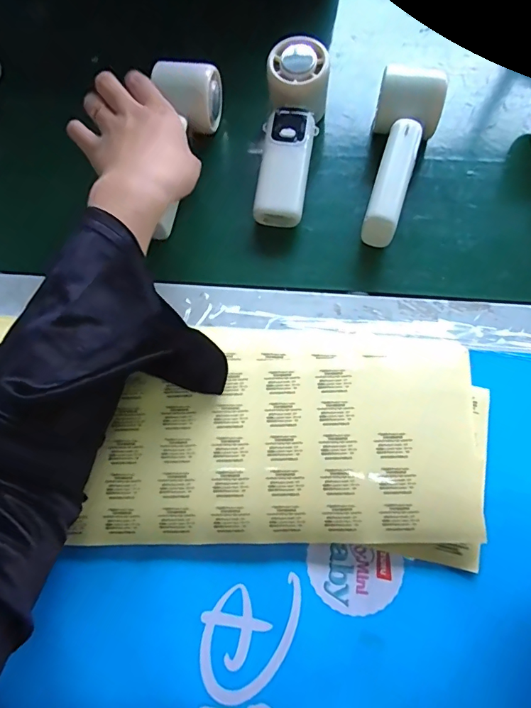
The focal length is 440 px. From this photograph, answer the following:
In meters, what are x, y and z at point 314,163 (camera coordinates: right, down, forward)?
(0.047, -0.181, 0.418)

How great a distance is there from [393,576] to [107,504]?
0.20m

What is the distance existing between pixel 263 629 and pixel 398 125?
401 millimetres

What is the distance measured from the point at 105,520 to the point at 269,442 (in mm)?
123

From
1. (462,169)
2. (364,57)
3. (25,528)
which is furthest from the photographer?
(364,57)

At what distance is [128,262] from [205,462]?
142mm

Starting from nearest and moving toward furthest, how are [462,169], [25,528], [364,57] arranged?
1. [25,528]
2. [462,169]
3. [364,57]

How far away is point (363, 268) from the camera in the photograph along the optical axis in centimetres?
38.2

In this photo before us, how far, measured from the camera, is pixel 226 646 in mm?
284

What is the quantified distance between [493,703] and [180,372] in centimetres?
28.1

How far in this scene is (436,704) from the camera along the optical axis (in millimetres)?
273

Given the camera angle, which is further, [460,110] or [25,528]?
[460,110]

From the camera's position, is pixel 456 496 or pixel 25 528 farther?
pixel 456 496

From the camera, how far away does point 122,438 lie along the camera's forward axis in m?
0.31

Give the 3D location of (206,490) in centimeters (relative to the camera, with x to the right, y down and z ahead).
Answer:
(-4.0, 9.2, 29.7)

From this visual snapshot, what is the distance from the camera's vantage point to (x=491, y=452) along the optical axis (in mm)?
310

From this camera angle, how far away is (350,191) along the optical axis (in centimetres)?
40.6

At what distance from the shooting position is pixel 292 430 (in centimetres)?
30.4

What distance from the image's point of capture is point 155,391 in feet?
1.05

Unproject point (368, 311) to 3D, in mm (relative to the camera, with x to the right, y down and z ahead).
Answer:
(85, -35, 362)

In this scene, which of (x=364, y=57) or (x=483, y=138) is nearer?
(x=483, y=138)

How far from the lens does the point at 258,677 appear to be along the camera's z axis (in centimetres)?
27.7

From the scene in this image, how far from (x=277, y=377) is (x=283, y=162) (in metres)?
0.20
